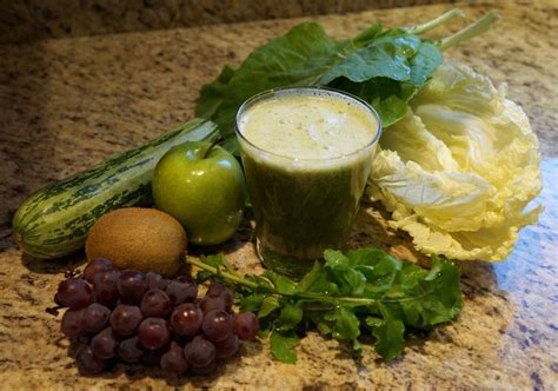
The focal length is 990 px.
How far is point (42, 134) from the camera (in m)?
0.90
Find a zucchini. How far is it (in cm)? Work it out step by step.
Pixel: (95, 194)
Edge pixels: (18, 244), (208, 121)
Span in pixels = sqrt((208 - 18)^2 + (244 - 121)^2) = 226 px
Physical span ≈ 17.5 cm
Depth = focal length * physical span / span in pixels = 990 * 17.5 / 226 = 76.7 cm
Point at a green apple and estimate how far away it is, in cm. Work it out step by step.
Pixel: (200, 191)
Edge pixels: (177, 146), (226, 239)
Span in pixels = sqrt((226 - 177)^2 + (239 - 146)^2) = 105 px
Physical span ≈ 8.1 cm
Depth = focal length * physical span / span in pixels = 990 * 8.1 / 105 = 76.4 cm
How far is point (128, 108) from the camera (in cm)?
95.7
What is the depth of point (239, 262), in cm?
78.5
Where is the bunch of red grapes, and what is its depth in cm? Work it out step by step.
Pixel: (148, 320)
Edge pixels: (54, 299), (254, 335)
Span in pixels = sqrt((254 - 54)^2 + (335 - 299)^2) = 203 px
Physical span ≈ 13.7 cm
Depth = focal length * physical span / span in pixels = 990 * 13.7 / 203 = 66.8 cm
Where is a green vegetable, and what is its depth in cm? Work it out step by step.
Pixel: (337, 68)
Edge pixels: (200, 94), (495, 19)
Span in pixels = sqrt((495 - 200)^2 + (94 - 19)^2) = 304 px
Physical span ≈ 26.3 cm
Depth = focal length * physical span / span in pixels = 990 * 26.3 / 304 = 85.6 cm
